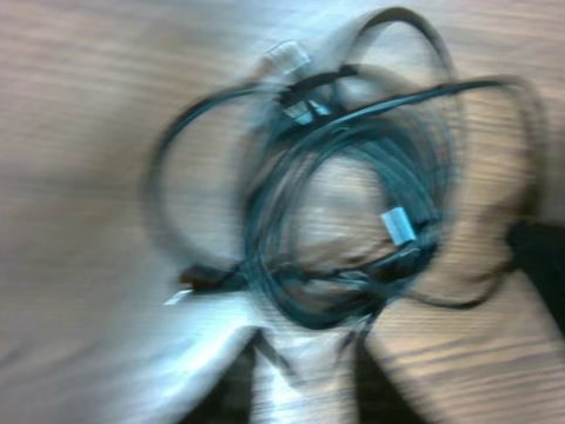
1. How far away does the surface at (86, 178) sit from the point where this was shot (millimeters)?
I'd say 183mm.
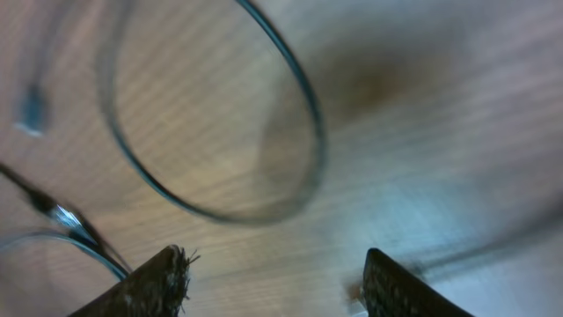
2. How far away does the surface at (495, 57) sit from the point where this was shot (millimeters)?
I'd say 114mm.
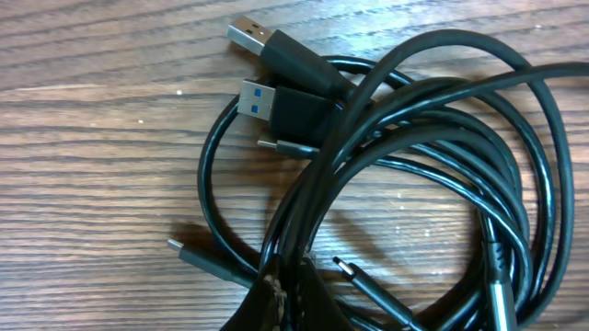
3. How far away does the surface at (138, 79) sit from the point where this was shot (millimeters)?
I'd say 112mm.
